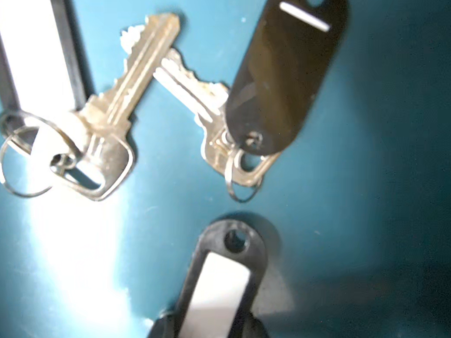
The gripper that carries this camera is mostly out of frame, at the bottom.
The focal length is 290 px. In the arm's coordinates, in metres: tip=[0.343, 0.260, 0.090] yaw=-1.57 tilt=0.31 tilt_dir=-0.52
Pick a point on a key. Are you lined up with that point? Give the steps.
Key: pixel (97, 125)
Going straight down, the gripper lands at: (207, 330)
Offset right in the picture ≈ -0.030 m
Offset up in the picture ≈ 0.062 m
Picture right, in the arm's axes = (cos(yaw), sin(yaw)) = (cos(-1.57), sin(-1.57)) = (0.001, -1.000)
Picture up, in the arm's axes = (-sin(yaw), cos(yaw)) = (1.000, 0.001)
Move = offset right * picture right + offset up * picture up = -0.030 * (0.001, -1.000) + 0.062 * (1.000, 0.001) = (0.062, 0.030) m
Goal = tip + move = (0.343, 0.260) + (0.062, 0.030) = (0.405, 0.290) m
Length of the move = sqrt(0.062^2 + 0.030^2) = 0.069 m
Lined up (within 0.02 m)? 0.069 >= 0.02, so no
